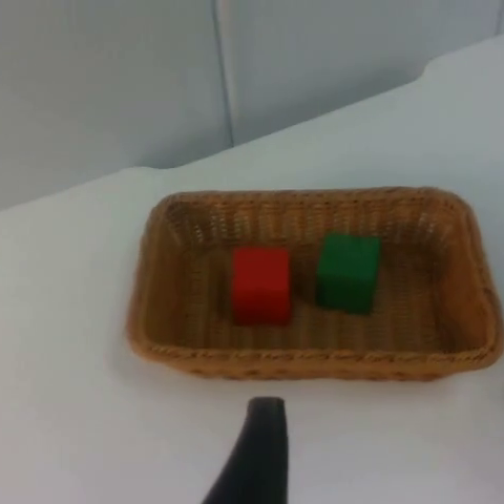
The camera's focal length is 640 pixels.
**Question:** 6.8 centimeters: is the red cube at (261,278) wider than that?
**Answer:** No

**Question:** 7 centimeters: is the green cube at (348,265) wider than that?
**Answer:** No

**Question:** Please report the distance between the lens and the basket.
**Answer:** 56.0 centimeters

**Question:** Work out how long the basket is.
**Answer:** 29.0 centimeters

